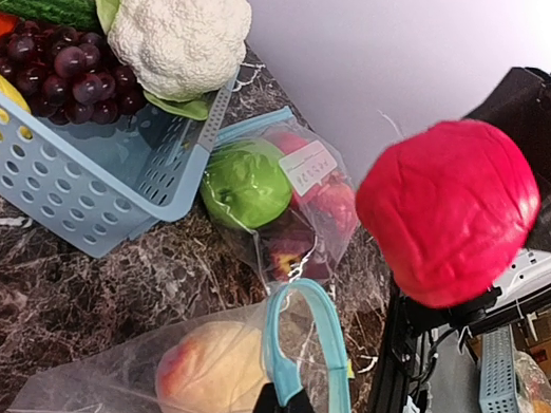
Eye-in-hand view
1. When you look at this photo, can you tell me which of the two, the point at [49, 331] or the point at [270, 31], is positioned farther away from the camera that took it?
The point at [270, 31], by depth.
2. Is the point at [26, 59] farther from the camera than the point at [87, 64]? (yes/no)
no
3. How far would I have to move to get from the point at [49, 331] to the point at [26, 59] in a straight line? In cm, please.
roughly 16.4 centimeters
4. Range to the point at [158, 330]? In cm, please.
About 22.2 centimeters from the camera.
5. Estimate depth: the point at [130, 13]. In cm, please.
Looks like 20.6 centimeters.
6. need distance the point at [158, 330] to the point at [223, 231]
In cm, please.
~10.5 centimeters
